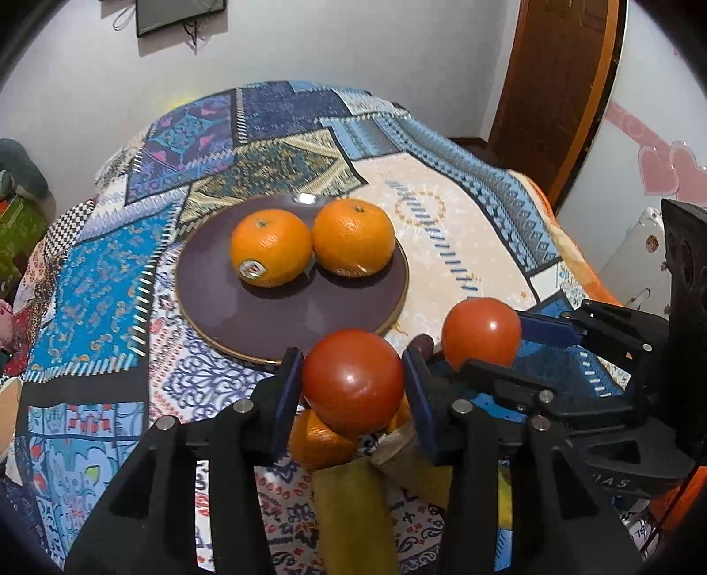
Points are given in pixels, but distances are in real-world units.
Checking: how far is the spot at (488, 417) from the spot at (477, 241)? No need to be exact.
approx. 21 cm
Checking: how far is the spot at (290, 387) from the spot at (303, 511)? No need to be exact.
approx. 9 cm
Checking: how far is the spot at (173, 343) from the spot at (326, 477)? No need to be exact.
approx. 14 cm
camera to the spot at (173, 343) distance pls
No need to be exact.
approx. 17 cm
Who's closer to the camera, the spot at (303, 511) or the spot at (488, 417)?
the spot at (488, 417)
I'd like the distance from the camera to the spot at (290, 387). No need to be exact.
approx. 9 cm
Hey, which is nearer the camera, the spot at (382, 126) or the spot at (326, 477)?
the spot at (326, 477)
